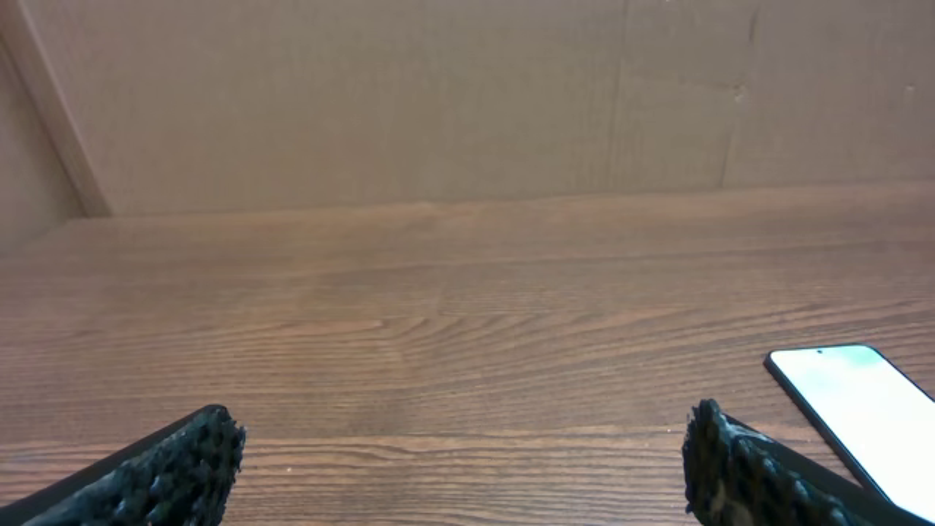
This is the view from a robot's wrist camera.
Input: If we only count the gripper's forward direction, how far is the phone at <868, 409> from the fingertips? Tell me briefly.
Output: The gripper's remaining advance to be level with the phone at <868, 409> is 14.7 centimetres.
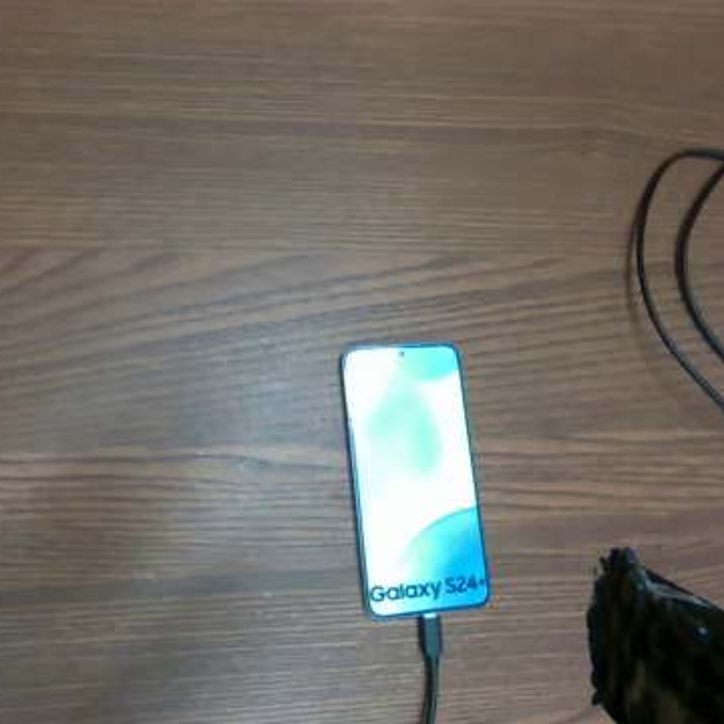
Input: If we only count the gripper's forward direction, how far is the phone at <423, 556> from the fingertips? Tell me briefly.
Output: The gripper's remaining advance to be level with the phone at <423, 556> is 22.2 centimetres.
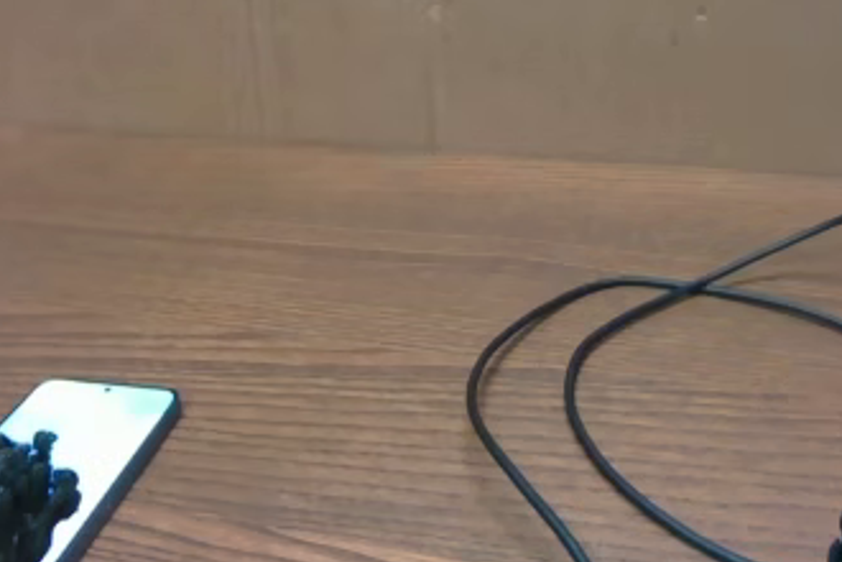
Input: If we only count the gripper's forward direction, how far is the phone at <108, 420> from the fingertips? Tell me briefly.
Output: The gripper's remaining advance to be level with the phone at <108, 420> is 22.0 centimetres.
